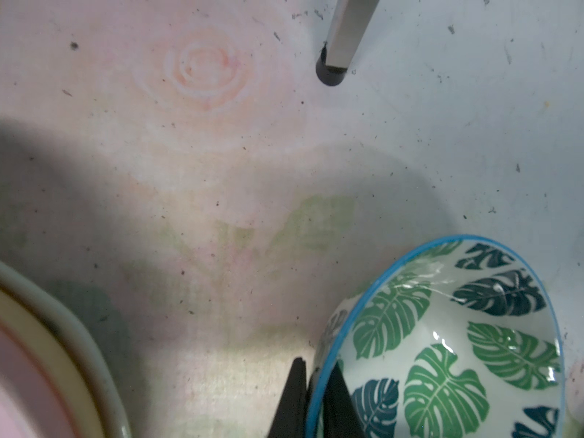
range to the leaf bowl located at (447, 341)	12cm
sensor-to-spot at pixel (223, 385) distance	13cm
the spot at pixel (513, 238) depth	15cm
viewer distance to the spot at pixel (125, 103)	13cm
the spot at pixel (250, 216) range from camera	13cm
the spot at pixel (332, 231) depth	13cm
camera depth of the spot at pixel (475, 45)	15cm
